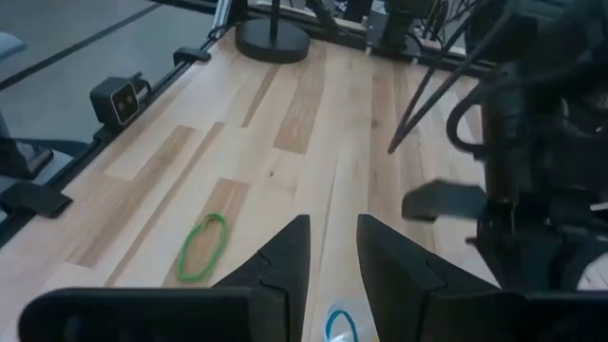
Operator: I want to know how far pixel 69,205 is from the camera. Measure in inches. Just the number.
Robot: 12.0
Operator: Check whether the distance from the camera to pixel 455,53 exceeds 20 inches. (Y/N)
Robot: Y
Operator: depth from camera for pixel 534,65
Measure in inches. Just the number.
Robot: 8.1
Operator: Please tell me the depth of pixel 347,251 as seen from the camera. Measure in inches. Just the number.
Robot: 12.6
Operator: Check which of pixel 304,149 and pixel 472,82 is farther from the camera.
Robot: pixel 472,82
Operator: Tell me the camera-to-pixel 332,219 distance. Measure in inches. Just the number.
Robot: 13.7
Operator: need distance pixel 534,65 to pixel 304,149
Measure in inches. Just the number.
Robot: 10.7
